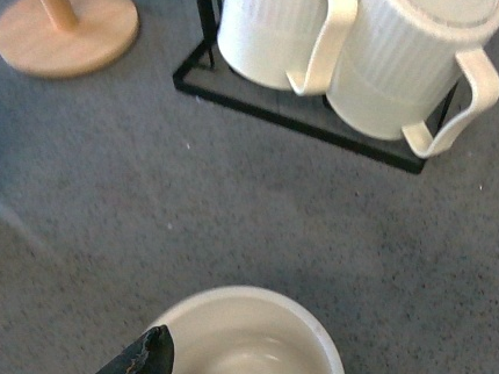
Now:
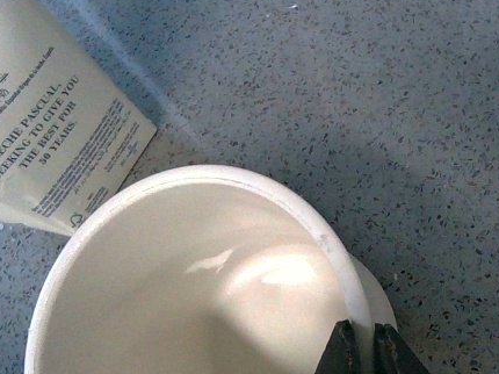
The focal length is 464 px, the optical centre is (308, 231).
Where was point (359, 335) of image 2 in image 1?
on the gripper
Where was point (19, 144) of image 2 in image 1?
out of view
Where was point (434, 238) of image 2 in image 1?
[184, 268]
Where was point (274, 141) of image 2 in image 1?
[79, 217]
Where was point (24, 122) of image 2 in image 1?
out of view
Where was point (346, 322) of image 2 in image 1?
on the gripper
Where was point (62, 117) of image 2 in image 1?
out of view
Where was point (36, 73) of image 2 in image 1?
out of view
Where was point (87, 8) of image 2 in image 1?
out of view
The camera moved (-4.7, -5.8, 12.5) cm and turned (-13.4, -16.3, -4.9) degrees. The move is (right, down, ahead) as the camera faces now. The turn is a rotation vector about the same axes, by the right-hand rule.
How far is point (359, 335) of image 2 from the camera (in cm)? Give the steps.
Match in image 1: it moves with the camera, so can't triangulate
Depth by eye ≈ 9.6 cm
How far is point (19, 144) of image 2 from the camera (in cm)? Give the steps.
Match in image 1: out of view, so can't triangulate
Depth by eye ≈ 18.1 cm
